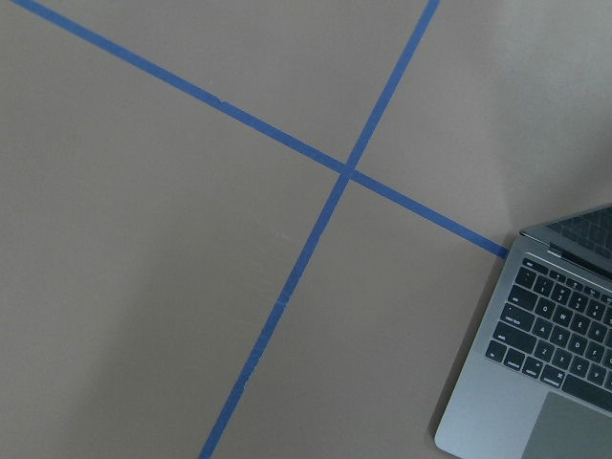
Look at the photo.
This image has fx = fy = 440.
Prompt: what's the real distance point (x=348, y=372) to point (x=589, y=15)
Use centimetres.
Response: A string stretched from point (x=348, y=372) to point (x=589, y=15) would measure 42.7 cm.

Prompt: Say the depth of point (x=139, y=182). Use centimetres.
Response: Point (x=139, y=182) is at a depth of 40.3 cm.

Prompt: Looking at this photo, what's the depth of point (x=31, y=262), in centimetres?
Response: Point (x=31, y=262) sits 39.3 cm from the camera.

